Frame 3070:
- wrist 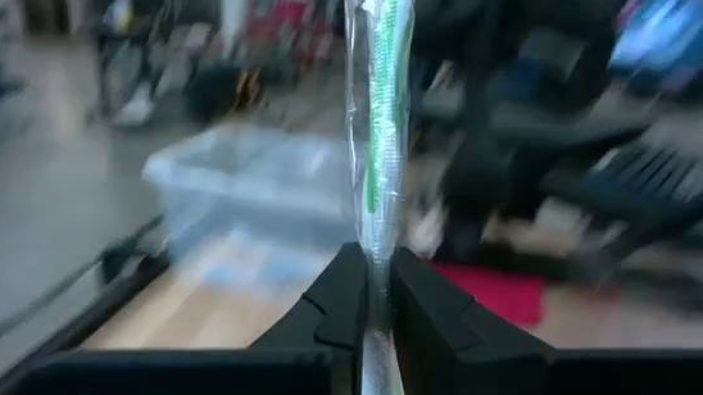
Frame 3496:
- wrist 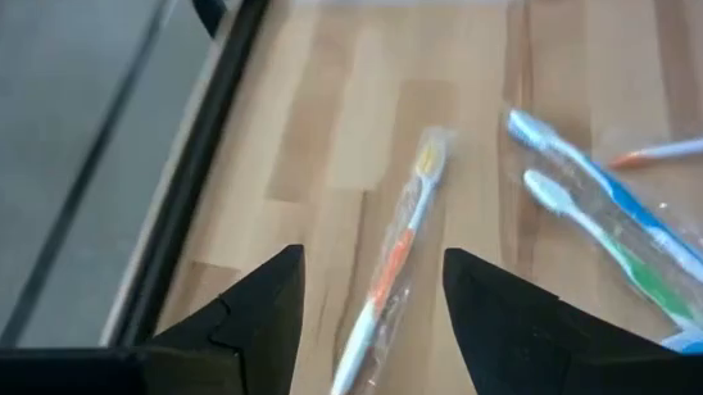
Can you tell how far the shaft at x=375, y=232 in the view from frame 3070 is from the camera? 4.0 inches
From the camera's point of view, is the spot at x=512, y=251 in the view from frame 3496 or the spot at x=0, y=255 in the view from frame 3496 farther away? the spot at x=0, y=255 in the view from frame 3496
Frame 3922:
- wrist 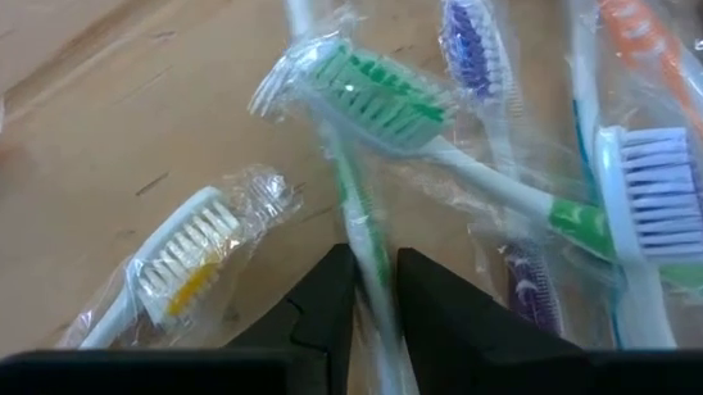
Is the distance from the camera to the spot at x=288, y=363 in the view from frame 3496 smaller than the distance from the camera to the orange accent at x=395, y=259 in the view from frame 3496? yes
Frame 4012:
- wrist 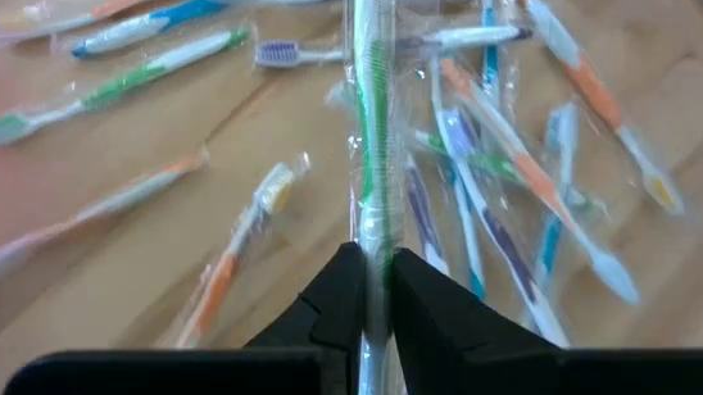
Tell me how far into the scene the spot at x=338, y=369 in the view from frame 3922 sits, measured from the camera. 2.7 inches
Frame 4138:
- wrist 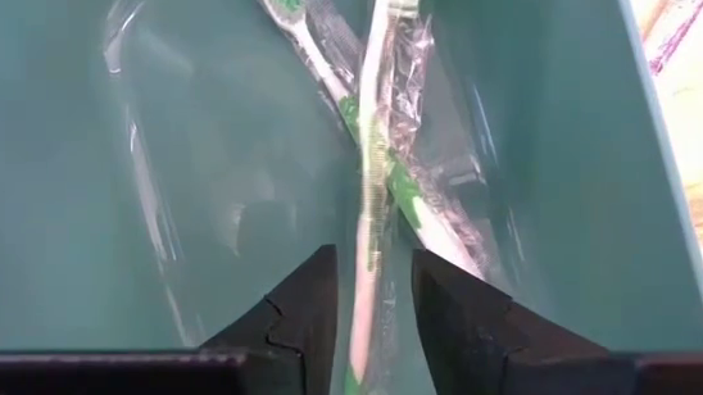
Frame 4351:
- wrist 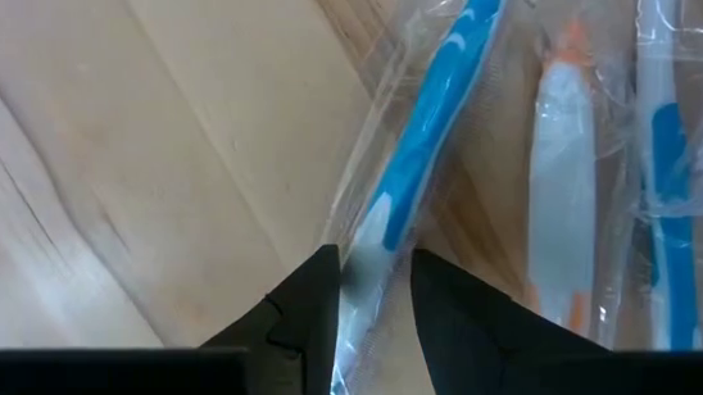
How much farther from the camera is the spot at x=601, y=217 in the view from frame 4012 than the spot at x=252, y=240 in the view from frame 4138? 4.1 inches
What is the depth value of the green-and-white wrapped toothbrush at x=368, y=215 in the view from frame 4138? 6.7 inches
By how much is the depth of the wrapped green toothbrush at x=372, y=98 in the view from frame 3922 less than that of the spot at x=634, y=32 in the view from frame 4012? 8.6 inches
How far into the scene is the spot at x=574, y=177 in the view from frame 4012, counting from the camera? 11.2 inches
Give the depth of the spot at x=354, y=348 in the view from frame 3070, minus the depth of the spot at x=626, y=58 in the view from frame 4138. -1.7 inches
